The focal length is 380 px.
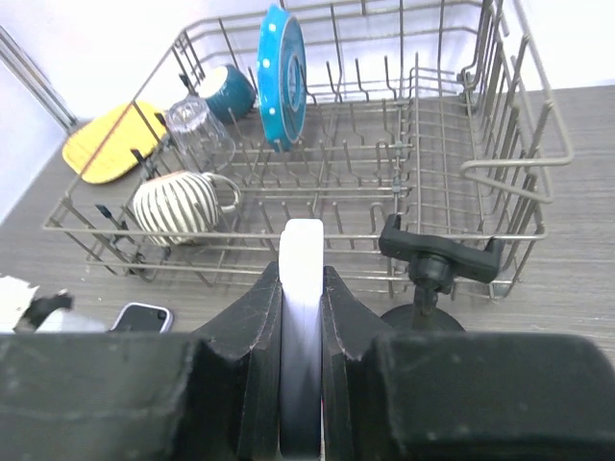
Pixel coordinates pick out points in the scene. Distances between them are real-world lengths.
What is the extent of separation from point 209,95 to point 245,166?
12.1 centimetres

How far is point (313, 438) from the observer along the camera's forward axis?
0.101 meters

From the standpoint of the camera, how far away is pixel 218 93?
0.568m

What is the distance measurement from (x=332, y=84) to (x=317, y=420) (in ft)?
2.091

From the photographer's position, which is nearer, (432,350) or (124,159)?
(432,350)

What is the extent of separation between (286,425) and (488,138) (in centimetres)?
55.5

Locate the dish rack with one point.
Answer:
(501, 173)

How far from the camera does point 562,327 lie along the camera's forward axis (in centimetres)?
39.2

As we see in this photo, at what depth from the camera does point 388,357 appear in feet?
0.118

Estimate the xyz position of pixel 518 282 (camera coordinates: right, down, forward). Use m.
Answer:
(0.241, 0.061, 0.429)

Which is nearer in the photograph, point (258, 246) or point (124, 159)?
point (258, 246)

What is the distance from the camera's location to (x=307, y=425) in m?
0.101

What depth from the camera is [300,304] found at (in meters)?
0.108

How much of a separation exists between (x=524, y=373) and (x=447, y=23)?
677mm

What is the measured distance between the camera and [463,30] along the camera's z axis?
58.4 centimetres

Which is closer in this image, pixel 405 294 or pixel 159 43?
pixel 405 294

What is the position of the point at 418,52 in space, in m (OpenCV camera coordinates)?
(0.184, -0.299, 0.628)

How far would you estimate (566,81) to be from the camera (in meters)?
0.615
